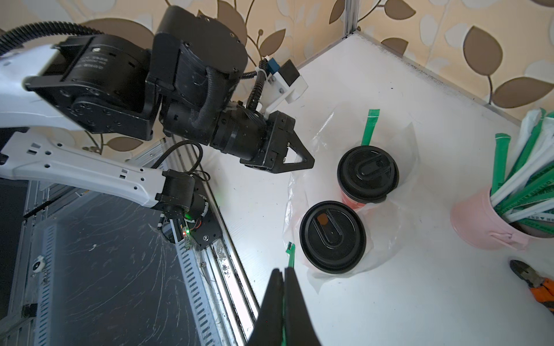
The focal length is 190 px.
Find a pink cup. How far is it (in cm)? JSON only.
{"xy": [477, 224], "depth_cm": 32.9}
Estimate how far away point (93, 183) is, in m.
0.32
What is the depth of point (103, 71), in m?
0.16
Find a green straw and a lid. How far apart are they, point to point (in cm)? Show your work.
Green straw: pixel (503, 138), depth ≈ 26.0 cm
Lid: pixel (331, 227), depth ≈ 26.5 cm
Gap in the image plane ≈ 25.5 cm
Depth gap = 26.5 − 26.0 = 0.5 cm
Straight-line distance = √(gap in the image plane² + depth gap²) = √(25.5² + 0.5²) = 25.5 cm
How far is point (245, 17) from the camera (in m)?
0.57
